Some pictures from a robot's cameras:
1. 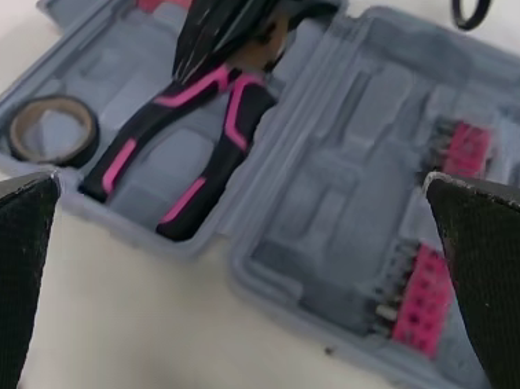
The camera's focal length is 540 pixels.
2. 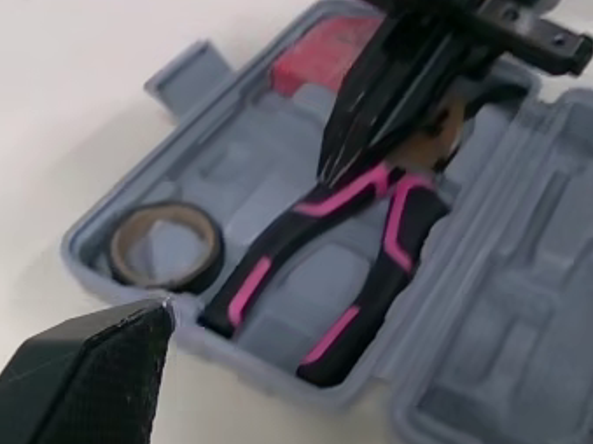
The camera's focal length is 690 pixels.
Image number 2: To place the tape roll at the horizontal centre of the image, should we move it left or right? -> right
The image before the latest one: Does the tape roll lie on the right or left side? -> left
